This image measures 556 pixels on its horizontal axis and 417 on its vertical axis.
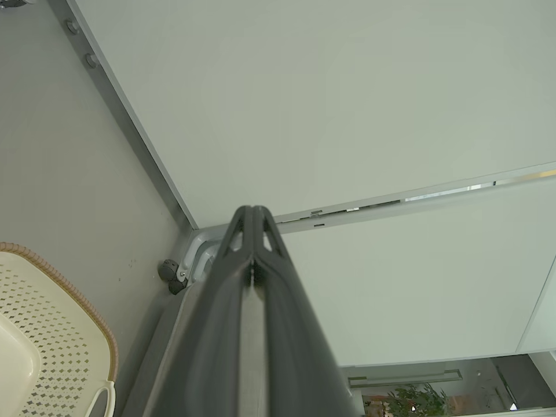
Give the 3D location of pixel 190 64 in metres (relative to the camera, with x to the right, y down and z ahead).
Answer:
(-0.204, -0.343, 0.641)

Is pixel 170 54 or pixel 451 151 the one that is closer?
pixel 170 54

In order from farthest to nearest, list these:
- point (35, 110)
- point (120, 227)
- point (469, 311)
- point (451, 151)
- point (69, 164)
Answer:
1. point (469, 311)
2. point (451, 151)
3. point (120, 227)
4. point (69, 164)
5. point (35, 110)

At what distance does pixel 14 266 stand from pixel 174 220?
62.3 cm

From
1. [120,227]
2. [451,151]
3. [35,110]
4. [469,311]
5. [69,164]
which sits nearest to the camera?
[35,110]

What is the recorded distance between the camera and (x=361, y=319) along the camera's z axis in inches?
49.05

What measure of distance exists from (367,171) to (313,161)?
15.4 cm

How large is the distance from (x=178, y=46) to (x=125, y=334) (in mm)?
693

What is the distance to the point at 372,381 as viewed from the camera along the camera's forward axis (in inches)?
187.85

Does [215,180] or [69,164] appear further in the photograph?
[215,180]

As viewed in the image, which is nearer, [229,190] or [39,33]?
[39,33]

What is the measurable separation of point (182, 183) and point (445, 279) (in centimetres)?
97.4

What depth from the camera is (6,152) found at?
44.2cm

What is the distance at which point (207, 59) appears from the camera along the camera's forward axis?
63.6cm

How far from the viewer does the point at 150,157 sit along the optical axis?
0.882 meters

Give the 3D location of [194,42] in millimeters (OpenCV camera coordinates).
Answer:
(-188, -379, 613)

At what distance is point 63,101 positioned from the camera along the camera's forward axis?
0.581 meters

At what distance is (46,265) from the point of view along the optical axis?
1.116ft

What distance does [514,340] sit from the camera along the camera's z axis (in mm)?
1316

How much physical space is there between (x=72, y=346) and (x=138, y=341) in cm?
28.0

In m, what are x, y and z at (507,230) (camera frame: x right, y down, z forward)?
(0.707, 0.068, 0.940)

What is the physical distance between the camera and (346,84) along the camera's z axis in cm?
67.6

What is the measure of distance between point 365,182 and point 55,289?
30.00 inches
